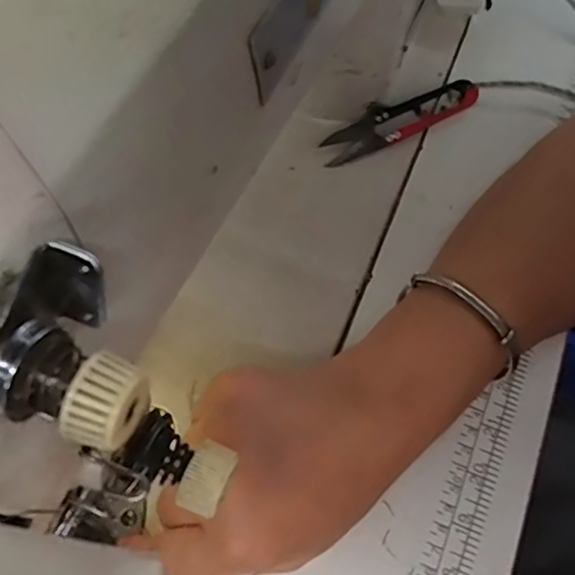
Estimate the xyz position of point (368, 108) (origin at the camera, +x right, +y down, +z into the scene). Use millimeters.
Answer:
(49, -109, 367)

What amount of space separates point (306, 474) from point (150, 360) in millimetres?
118

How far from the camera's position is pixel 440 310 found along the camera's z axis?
0.884 ft

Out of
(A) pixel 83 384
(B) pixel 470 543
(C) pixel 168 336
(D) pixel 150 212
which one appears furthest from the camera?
(C) pixel 168 336

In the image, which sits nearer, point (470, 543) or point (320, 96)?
point (470, 543)

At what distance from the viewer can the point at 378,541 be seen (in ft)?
0.93

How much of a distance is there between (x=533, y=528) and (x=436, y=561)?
0.21m

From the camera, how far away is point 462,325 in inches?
10.48

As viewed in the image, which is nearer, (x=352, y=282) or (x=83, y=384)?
(x=83, y=384)

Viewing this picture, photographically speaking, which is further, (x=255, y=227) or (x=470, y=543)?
(x=255, y=227)

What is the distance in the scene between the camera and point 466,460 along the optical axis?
30.0 cm

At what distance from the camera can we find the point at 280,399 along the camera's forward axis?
0.25 meters

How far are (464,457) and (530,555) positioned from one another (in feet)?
0.66

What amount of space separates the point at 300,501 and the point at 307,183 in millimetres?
192

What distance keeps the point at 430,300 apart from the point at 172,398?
13.7cm

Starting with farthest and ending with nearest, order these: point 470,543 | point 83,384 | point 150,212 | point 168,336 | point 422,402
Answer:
point 168,336 > point 470,543 > point 422,402 > point 150,212 > point 83,384

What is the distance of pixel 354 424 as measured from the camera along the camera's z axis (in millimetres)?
248

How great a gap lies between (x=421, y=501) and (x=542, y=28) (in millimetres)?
314

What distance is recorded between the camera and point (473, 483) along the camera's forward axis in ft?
0.97

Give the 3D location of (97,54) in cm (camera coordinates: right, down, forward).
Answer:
(-3.5, -4.3, 11.2)

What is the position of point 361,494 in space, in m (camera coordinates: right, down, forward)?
(0.030, 0.083, 0.242)

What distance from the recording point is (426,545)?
284 millimetres

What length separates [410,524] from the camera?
0.29 metres
